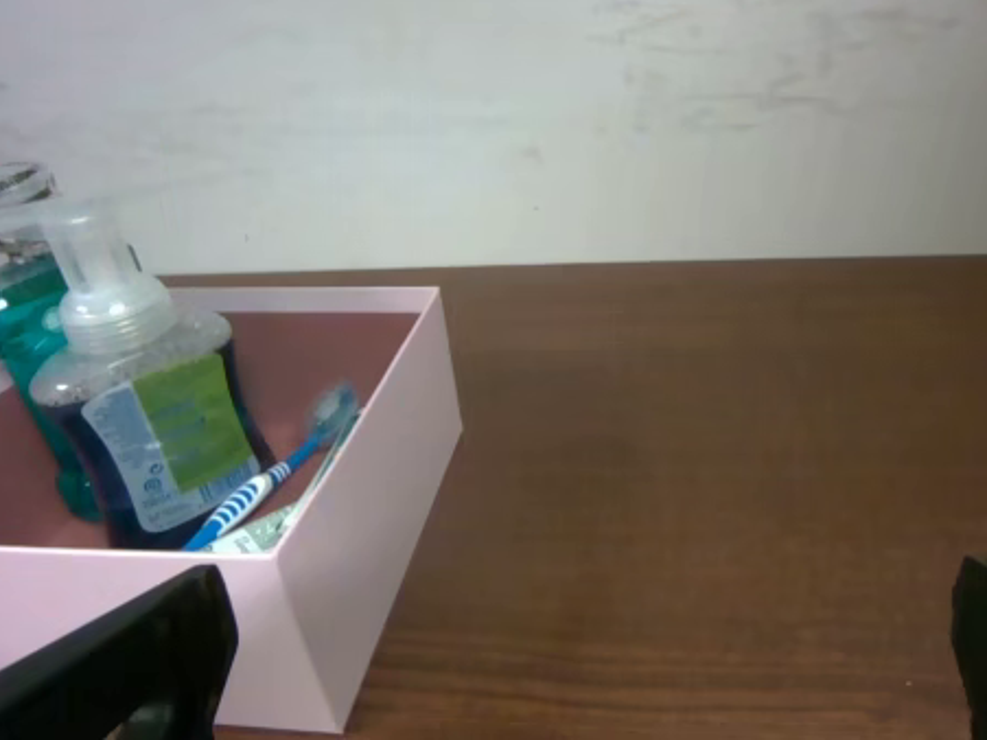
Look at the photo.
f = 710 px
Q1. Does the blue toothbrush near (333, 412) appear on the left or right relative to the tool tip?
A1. left

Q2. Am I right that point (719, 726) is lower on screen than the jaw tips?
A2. yes

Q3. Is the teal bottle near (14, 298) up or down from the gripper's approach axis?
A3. down

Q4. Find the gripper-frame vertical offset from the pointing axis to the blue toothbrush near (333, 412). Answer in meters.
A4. 0.133 m down

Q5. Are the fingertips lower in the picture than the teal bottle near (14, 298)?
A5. yes

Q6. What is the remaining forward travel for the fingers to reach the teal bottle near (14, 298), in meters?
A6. about 0.215 m

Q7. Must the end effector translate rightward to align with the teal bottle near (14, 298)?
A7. no

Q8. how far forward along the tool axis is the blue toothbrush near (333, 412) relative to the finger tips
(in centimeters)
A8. about 28.0 cm

